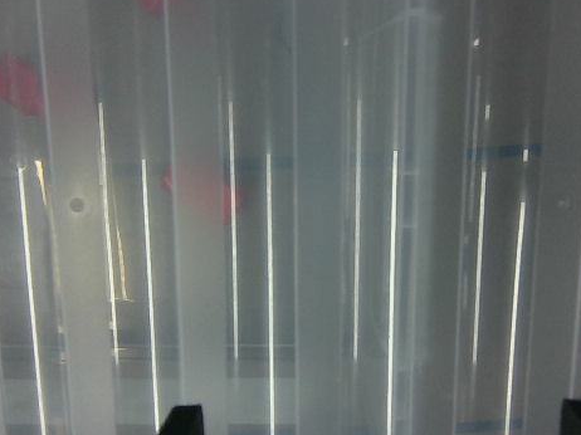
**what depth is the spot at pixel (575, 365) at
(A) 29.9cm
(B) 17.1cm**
(A) 29.9cm

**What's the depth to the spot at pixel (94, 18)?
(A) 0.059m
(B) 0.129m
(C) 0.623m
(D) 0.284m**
(D) 0.284m

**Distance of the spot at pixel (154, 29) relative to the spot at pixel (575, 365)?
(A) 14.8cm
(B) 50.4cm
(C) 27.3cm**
(C) 27.3cm

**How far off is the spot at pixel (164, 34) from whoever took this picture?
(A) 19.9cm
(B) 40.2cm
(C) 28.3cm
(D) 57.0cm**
(C) 28.3cm

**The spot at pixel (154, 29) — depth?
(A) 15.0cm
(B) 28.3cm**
(B) 28.3cm

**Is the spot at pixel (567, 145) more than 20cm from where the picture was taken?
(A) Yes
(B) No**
(A) Yes

